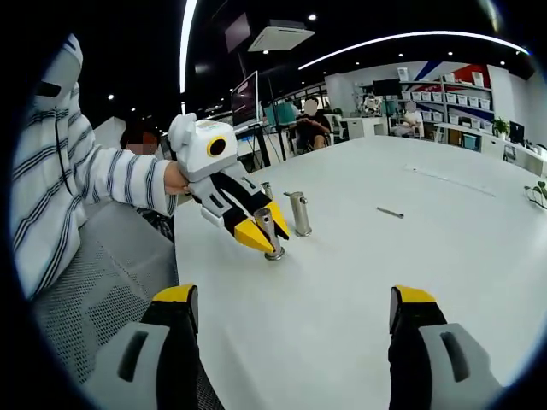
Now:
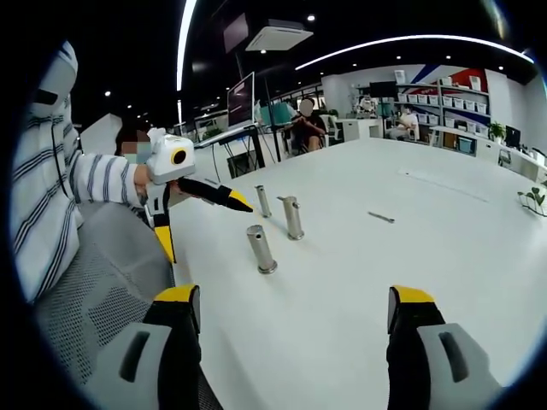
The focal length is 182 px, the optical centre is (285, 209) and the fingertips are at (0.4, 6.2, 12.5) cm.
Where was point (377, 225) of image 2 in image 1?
[384, 220]
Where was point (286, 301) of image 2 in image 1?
[291, 297]
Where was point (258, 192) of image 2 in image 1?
[264, 189]
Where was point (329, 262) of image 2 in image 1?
[337, 258]
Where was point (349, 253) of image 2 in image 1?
[358, 249]
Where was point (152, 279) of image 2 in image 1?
[157, 278]
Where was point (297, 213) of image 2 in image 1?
[304, 209]
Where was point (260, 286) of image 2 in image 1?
[265, 282]
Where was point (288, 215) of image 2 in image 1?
[295, 211]
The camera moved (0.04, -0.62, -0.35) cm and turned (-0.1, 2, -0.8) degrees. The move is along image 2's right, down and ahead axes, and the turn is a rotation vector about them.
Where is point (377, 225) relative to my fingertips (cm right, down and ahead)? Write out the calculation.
Same point in image 1: (384, 220)
Lens distortion: too large to triangulate
Estimated depth ≈ 26.5 cm
Right of the camera ≈ 14.8 cm
Down from the camera ≈ 2.5 cm
From the fingertips = (right, down, depth) - fingertips = (14.8, 2.5, 26.5) - (0.4, 6.2, 12.5) = (14.4, -3.7, 14.0) cm
Between the fingers? no
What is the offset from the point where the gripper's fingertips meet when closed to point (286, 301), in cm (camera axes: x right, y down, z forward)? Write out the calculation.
Same point in image 1: (291, 297)
Lens distortion: small
With the camera's turn undone = (291, 297) rotated by (0.1, -2, 0.8) degrees = (283, 297)
Parallax in y = 297 - 301 = -4 px, too small to triangulate
Estimated depth ≈ 18.1 cm
Right of the camera ≈ 0.2 cm
Down from the camera ≈ 10.0 cm
From the fingertips = (right, down, depth) - fingertips = (0.2, 10.0, 18.1) - (0.4, 6.2, 12.5) = (-0.2, 3.8, 5.6) cm
Between the fingers? no
